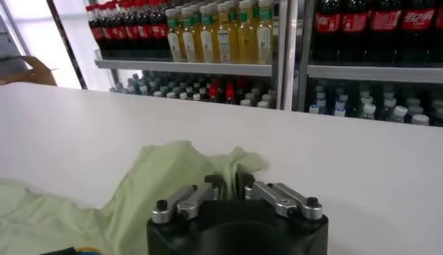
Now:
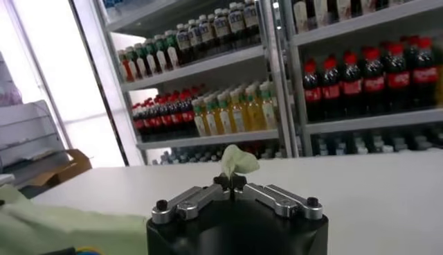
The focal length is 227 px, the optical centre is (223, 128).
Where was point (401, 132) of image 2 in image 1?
[416, 91]
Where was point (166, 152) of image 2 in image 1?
[135, 76]
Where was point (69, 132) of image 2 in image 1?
[24, 34]
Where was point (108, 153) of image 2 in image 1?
hidden
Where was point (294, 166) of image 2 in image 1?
[291, 128]
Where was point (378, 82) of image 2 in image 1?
[425, 18]
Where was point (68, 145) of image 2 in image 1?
[25, 50]
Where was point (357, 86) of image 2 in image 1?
[392, 19]
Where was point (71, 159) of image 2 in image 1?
[30, 68]
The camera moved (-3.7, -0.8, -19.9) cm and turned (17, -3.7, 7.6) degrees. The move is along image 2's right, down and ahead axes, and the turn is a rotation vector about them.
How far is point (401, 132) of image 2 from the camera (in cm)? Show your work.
Match in image 1: (416, 91)
Lens distortion: small
Corrected for the turn = (416, 91) rotated by (-17, 3.7, -7.6) degrees = (436, 131)
Parallax in x = 436 - 401 = 35 px
Pixels from centre = 436 - 223 = 213 px
Depth = (focal length * move right - pixels from centre * move ahead) / parallax = (227 * (-3.7) - 213 * (-19.9)) / 35 = (-839.9 - (-4238.7)) / 35 = 3398.8 / 35 = 97.1 cm
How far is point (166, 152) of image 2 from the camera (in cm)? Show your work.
Match in image 1: (135, 76)
Lens distortion: small
Corrected for the turn = (135, 76) rotated by (-17, 3.7, -7.6) degrees = (151, 155)
Parallax in x = 151 - 166 = -15 px
Pixels from centre = 151 - 223 = -72 px
Depth = (focal length * move right - pixels from centre * move ahead) / parallax = (227 * (-3.7) - (-72) * (-19.9)) / (-15) = (-839.9 - 1432.8) / (-15) = -2272.7 / (-15) = 151.5 cm
